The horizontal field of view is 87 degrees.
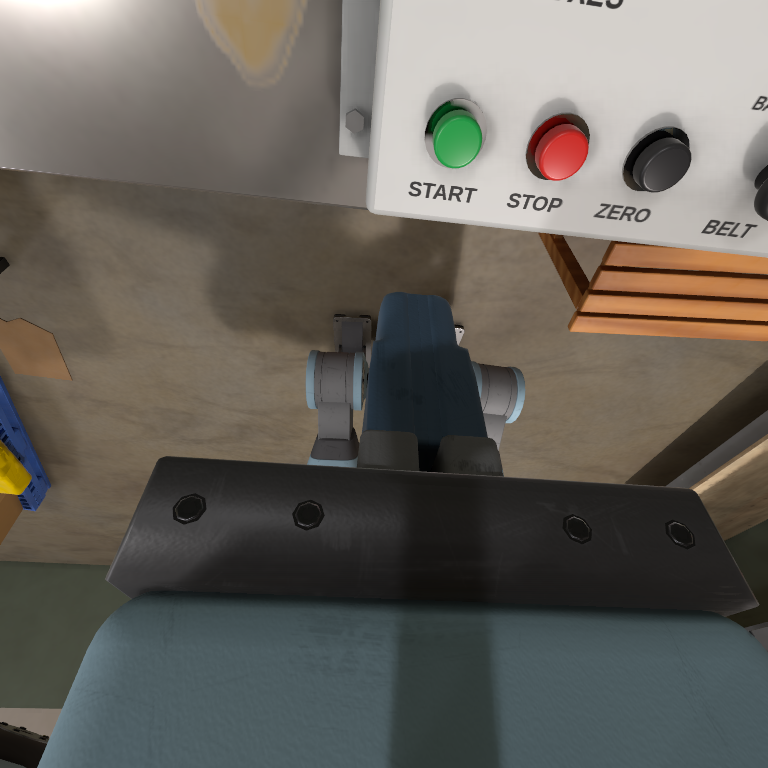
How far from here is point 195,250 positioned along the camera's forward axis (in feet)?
3.733

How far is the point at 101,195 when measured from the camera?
3.361 feet

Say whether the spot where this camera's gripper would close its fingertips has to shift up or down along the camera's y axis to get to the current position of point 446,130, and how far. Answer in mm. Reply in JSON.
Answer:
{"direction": "up", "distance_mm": 98}

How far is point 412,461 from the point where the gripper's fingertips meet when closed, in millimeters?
61

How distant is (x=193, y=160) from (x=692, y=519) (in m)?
0.305

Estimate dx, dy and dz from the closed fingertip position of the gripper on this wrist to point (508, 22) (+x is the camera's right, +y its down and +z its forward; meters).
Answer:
(0.042, -0.131, 0.030)

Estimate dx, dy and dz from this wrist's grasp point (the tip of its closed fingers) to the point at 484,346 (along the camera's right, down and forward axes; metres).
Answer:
(0.345, -0.118, 1.274)

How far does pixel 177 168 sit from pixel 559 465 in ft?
6.856

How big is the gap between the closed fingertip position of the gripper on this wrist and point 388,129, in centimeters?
12.1

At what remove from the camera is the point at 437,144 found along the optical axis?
181mm

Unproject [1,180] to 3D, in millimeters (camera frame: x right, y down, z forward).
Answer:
(-955, -508, 999)

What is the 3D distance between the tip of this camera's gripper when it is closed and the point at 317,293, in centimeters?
116.5

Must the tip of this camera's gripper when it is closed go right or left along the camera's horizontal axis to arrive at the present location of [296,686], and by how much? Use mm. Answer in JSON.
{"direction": "left", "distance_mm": 18}

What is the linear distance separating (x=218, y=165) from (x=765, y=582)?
9.071 feet

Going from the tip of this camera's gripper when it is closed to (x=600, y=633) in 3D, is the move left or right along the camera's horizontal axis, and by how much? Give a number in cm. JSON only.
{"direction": "right", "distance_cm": 2.2}

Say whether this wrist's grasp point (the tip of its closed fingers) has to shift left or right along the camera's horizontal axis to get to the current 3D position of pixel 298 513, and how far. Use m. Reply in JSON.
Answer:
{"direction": "left", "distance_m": 0.021}

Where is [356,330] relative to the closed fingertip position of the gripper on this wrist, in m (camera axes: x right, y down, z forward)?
(-0.098, -0.161, 1.182)

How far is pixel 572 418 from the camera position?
1.711 m

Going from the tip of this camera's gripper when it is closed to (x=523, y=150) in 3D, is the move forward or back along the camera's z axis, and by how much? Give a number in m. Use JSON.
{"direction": "forward", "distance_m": 0.064}

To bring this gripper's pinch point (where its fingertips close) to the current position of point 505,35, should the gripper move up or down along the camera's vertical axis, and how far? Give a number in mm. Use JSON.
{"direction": "up", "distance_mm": 128}
